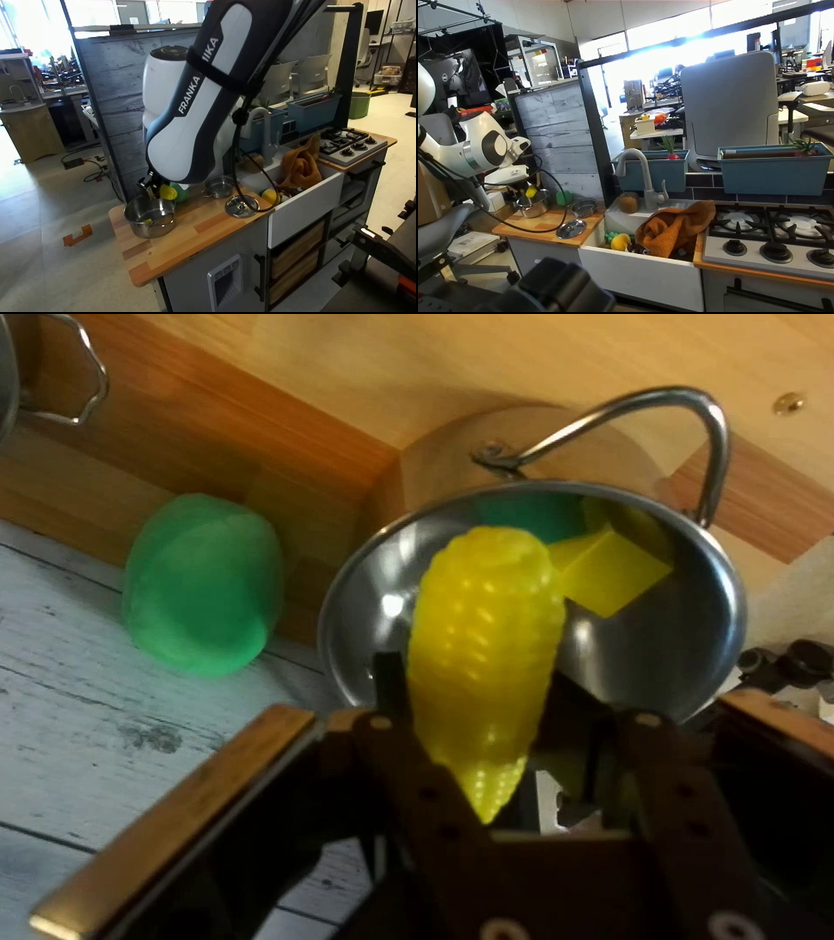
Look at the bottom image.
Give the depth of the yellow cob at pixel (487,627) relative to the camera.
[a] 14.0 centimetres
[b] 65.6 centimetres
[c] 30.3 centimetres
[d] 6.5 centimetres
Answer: [a]
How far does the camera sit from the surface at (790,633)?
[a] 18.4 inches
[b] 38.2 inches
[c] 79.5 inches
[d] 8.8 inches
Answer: [b]
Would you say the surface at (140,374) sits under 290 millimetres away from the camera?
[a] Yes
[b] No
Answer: [a]
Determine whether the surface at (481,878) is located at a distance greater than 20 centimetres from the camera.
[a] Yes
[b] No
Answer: [b]
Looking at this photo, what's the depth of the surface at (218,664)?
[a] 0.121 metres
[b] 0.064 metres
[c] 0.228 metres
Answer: [c]
